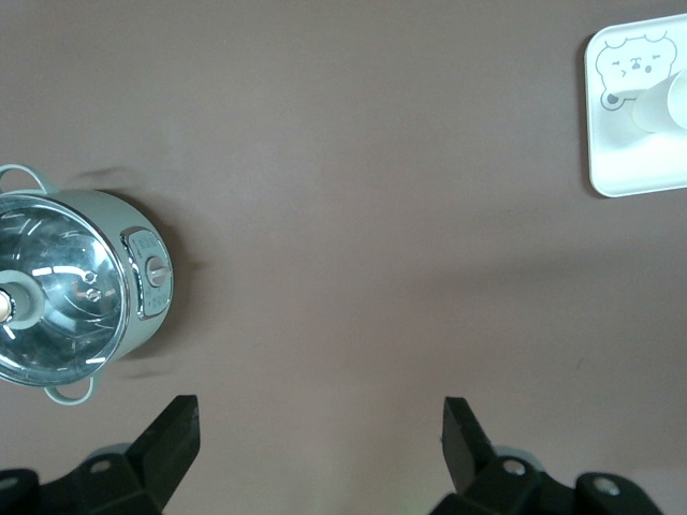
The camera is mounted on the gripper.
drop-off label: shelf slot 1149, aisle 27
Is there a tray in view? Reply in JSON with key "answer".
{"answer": "yes"}
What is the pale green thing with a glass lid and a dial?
an electric cooking pot
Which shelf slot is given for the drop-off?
The drop-off shelf slot is 1149.
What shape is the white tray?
rectangular with rounded corners
Give me the range from the camera to the cup seen at (x=666, y=105). Give it in cm. A rough figure will do. Number only.
50
